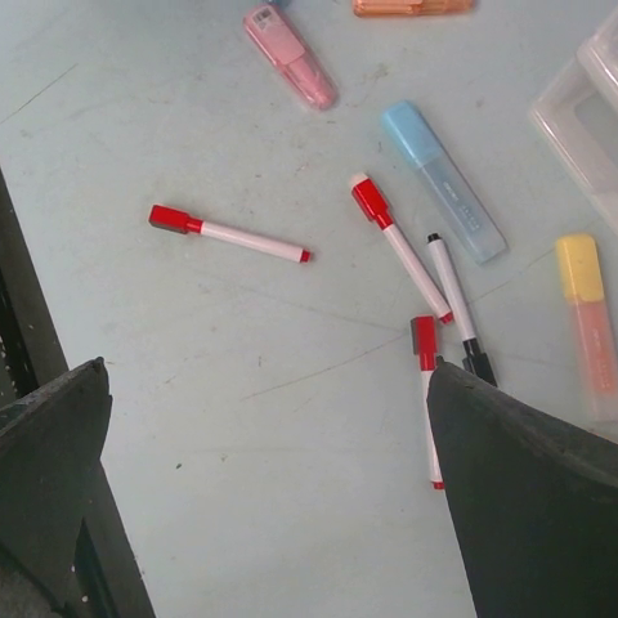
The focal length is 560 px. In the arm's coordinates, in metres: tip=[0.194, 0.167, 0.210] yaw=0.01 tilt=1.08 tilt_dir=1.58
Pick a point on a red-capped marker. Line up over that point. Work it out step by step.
Red-capped marker: pixel (366, 192)
Going straight down, the gripper lands at: (269, 397)
Offset right in the picture ≈ 0.062 m
Offset up in the picture ≈ 0.129 m
Picture right, in the arm's axes = (cos(yaw), sin(yaw)) = (cos(0.01), sin(0.01)) = (1.000, 0.010)
Picture up, in the arm's axes = (-sin(yaw), cos(yaw)) = (-0.010, 1.000)
Move = offset right × picture right + offset up × picture up = 0.062 × (1.000, 0.010) + 0.129 × (-0.010, 1.000) = (0.061, 0.130) m
New position = tip + move = (0.194, 0.167) + (0.061, 0.130) = (0.255, 0.297) m
Length of the move = √(0.061² + 0.130²) = 0.144 m
Already lined up (within 0.02 m)? 0.144 ≥ 0.02, so no
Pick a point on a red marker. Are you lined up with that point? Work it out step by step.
Red marker: pixel (171, 219)
Going straight down, the gripper lands at: (269, 397)
Offset right in the picture ≈ -0.062 m
Offset up in the picture ≈ 0.112 m
Picture right, in the arm's axes = (cos(yaw), sin(yaw)) = (cos(0.01), sin(0.01)) = (1.000, 0.010)
Picture up, in the arm's axes = (-sin(yaw), cos(yaw)) = (-0.010, 1.000)
Move = offset right × picture right + offset up × picture up = -0.062 × (1.000, 0.010) + 0.112 × (-0.010, 1.000) = (-0.063, 0.111) m
New position = tip + move = (0.194, 0.167) + (-0.063, 0.111) = (0.131, 0.278) m
Length of the move = √((-0.063)² + 0.111²) = 0.128 m
Lined up (within 0.02 m)? 0.128 ≥ 0.02, so no
